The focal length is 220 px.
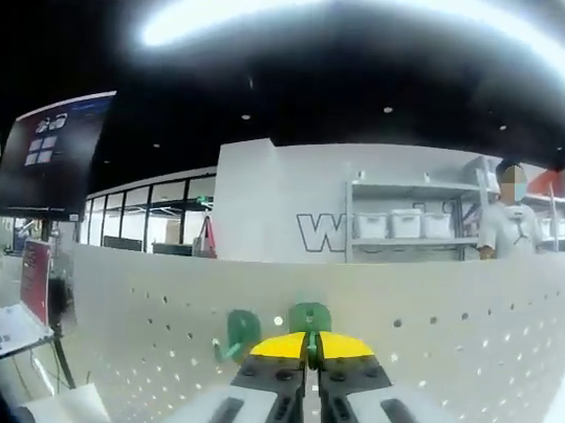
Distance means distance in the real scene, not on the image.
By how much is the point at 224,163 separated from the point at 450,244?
2.95 meters

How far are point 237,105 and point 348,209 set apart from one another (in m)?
1.71

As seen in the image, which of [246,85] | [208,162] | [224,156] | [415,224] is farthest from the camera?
[208,162]

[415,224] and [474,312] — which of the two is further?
[415,224]

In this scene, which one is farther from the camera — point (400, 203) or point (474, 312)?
point (400, 203)

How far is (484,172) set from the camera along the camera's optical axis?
172.2 centimetres

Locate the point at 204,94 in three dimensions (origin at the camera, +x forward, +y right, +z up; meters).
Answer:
(2.149, -0.900, 1.317)

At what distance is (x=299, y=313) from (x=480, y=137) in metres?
3.42

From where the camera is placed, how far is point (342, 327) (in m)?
0.12

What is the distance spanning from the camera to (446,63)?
128.2 centimetres

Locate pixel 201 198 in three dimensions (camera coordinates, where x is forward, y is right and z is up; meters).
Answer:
(3.831, -1.460, 0.251)

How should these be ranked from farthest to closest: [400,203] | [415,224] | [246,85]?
[400,203], [246,85], [415,224]

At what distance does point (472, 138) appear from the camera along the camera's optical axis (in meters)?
2.08

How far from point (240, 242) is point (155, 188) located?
2.92m

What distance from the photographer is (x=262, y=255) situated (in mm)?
2639

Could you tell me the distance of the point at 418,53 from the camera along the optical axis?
4.285 ft

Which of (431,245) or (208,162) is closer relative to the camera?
(431,245)

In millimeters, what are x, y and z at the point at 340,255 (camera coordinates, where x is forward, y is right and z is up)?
(2525, 677, -525)

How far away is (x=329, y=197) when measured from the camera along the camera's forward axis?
106.31 inches

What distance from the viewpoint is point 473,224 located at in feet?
6.32

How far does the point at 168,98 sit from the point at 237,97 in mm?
864

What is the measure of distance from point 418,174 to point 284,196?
1.77 metres

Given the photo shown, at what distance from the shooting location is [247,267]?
5.70 inches
